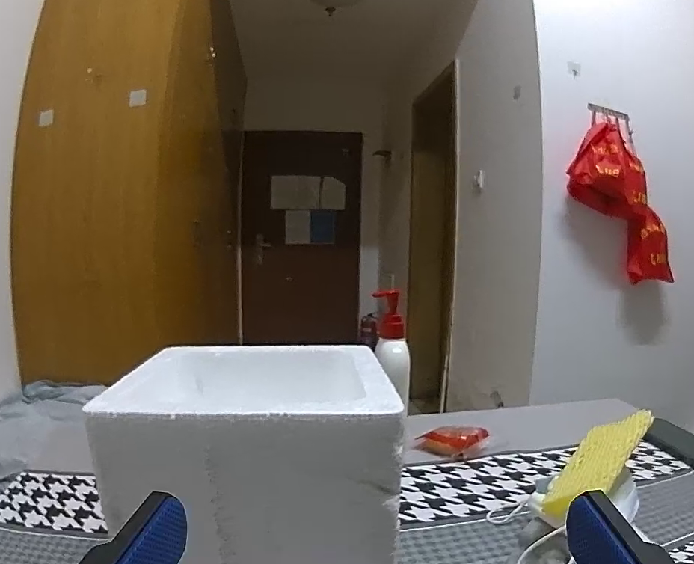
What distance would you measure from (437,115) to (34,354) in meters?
2.492

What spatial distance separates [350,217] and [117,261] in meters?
2.821

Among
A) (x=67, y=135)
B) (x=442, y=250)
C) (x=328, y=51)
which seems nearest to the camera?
(x=67, y=135)

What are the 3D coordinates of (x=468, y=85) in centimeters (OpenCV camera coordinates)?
(57.8, -99.6, 209.2)

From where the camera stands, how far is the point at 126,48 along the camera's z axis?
4.423ft

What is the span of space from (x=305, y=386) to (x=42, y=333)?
145.6 centimetres

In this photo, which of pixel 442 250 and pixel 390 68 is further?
pixel 390 68

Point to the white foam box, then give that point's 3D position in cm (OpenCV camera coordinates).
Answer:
(253, 497), at (-5.2, 11.3, 22.2)

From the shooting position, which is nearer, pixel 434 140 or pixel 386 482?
pixel 386 482

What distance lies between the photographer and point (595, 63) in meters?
1.457

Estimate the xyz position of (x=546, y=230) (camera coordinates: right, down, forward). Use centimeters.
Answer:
(67.4, -19.3, 147.0)

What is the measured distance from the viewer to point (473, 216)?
2.068 metres

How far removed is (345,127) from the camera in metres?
4.004

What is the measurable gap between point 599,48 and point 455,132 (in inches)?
36.72

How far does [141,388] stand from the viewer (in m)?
0.272

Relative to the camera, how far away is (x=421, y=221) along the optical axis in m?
2.995

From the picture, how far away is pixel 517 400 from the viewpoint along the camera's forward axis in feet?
5.214

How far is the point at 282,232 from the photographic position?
13.132ft
